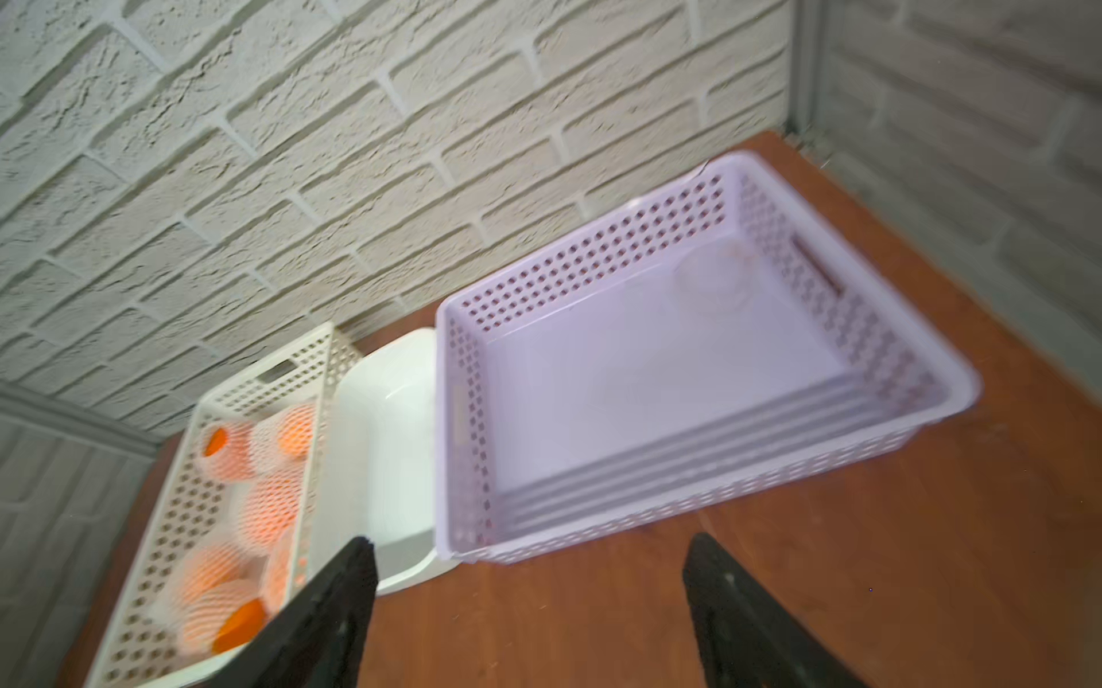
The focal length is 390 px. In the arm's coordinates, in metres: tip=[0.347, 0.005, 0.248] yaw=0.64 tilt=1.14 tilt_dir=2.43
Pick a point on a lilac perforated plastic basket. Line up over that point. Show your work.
Lilac perforated plastic basket: pixel (694, 356)
Spot straight below the gripper: (682, 612)
Error right in the picture ≈ 0.050 m
Error up in the picture ≈ 0.182 m
Picture right, in the arm's axes = (cos(yaw), sin(yaw)) = (cos(0.64), sin(0.64)) = (0.802, 0.597)
Picture up, in the arm's axes = (-sin(yaw), cos(yaw)) = (-0.597, 0.802)
Move = error right × picture right + error up × picture up = 0.050 × (0.802, 0.597) + 0.182 × (-0.597, 0.802) = (-0.069, 0.176) m
Target = tip + move = (0.347, 0.005) + (-0.069, 0.176) = (0.278, 0.181) m
Length of the move = √((-0.069)² + 0.176²) = 0.189 m
Already lined up (within 0.02 m)? 0.189 ≥ 0.02, so no
